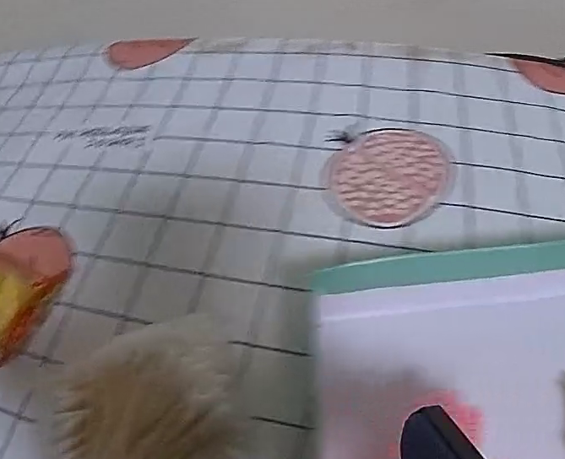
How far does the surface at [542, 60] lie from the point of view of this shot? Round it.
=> Roughly 30 cm
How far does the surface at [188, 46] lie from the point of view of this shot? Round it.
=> Roughly 35 cm
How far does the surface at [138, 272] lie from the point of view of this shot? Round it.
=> Roughly 23 cm
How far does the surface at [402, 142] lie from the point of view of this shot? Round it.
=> Roughly 27 cm
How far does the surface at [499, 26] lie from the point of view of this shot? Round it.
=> Roughly 34 cm
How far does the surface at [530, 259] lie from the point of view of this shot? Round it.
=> Roughly 19 cm
